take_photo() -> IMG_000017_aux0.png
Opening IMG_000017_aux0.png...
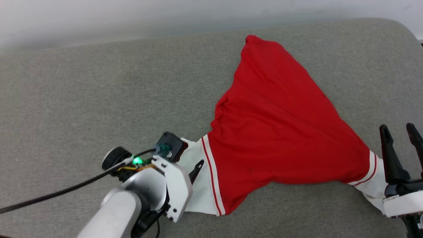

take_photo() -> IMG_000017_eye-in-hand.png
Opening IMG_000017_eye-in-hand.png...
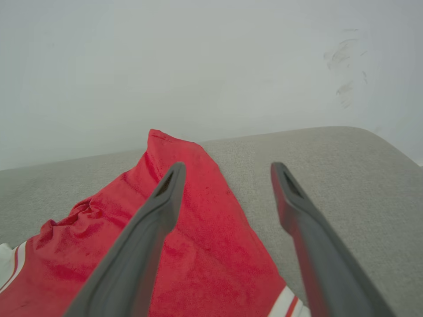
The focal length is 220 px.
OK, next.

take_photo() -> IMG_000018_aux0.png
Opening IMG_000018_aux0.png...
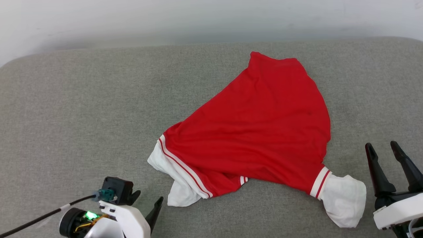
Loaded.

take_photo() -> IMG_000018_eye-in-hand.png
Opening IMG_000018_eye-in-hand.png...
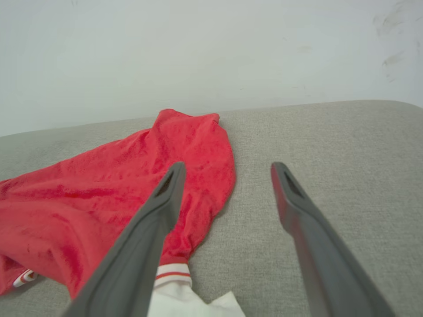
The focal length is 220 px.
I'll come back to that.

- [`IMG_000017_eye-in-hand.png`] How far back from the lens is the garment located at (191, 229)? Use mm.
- Roughly 261 millimeters.
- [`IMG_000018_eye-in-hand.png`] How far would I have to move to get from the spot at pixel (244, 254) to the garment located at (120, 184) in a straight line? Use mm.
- roughly 168 millimeters
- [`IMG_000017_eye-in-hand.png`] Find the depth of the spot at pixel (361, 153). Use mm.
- Close to 344 millimeters.
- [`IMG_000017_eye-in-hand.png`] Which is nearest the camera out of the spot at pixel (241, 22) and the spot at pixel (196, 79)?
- The spot at pixel (241, 22), by the look of it.
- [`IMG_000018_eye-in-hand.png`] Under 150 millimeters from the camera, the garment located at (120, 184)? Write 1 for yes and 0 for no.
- 0
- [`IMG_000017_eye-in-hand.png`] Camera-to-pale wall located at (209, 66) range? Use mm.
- Roughly 555 millimeters.
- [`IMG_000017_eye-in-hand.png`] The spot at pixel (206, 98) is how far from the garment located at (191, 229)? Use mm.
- It's about 421 millimeters.
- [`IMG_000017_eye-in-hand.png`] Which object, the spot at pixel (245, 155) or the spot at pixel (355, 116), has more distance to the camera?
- The spot at pixel (355, 116), I'd say.
